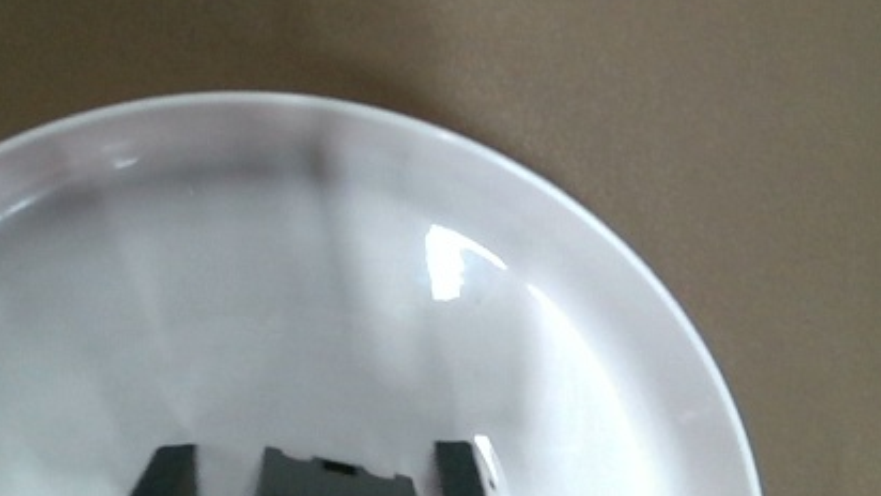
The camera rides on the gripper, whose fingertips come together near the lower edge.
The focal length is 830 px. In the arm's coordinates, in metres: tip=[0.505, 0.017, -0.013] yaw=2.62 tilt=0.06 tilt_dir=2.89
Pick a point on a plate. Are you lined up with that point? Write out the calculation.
Plate: at (229, 274)
Spot straight below the gripper: (312, 484)
Error right in the image ≈ -0.014 m
Error up in the image ≈ 0.046 m
Image right, in the arm's axes = (cos(yaw), sin(yaw)) = (cos(2.62), sin(2.62)) = (-0.867, 0.498)
Image up, in the arm's axes = (-sin(yaw), cos(yaw)) = (-0.498, -0.867)
Move = error right * image right + error up * image up = -0.014 * (-0.867, 0.498) + 0.046 * (-0.498, -0.867) = (-0.011, -0.047) m
Target = tip + move = (0.505, 0.017) + (-0.011, -0.047) = (0.494, -0.030) m
Length of the move = sqrt((-0.011)^2 + (-0.047)^2) = 0.048 m
Lined up (within 0.02 m)? 0.048 >= 0.02, so no
